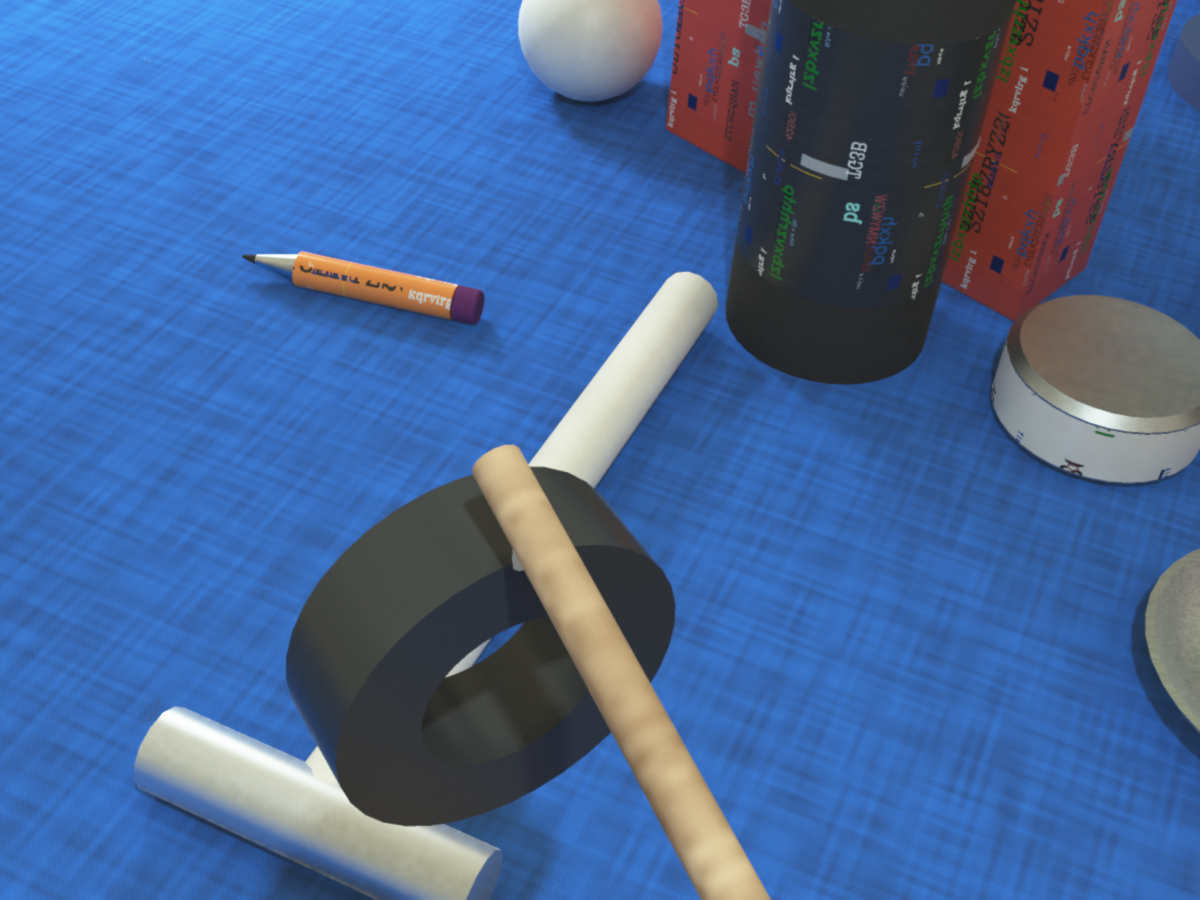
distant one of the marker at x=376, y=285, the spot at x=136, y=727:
The marker at x=376, y=285.
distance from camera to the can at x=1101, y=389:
0.589 meters.
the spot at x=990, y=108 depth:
0.633 meters.
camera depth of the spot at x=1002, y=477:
0.601 meters.
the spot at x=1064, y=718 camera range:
0.514 meters.
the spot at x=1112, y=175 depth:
0.670 meters.
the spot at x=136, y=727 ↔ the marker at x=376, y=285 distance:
0.230 meters.
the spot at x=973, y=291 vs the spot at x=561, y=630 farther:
The spot at x=973, y=291.
